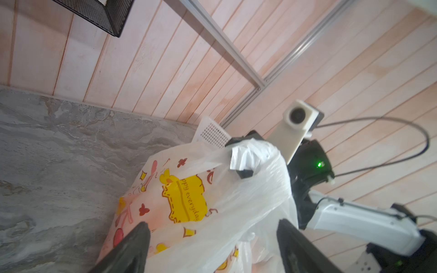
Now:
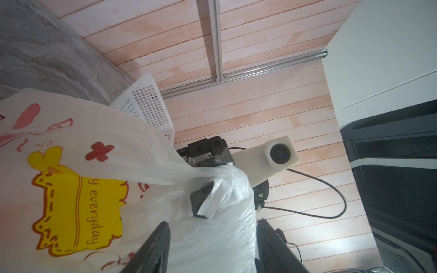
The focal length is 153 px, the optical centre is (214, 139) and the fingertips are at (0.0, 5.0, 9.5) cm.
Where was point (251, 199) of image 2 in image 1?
[277, 156]
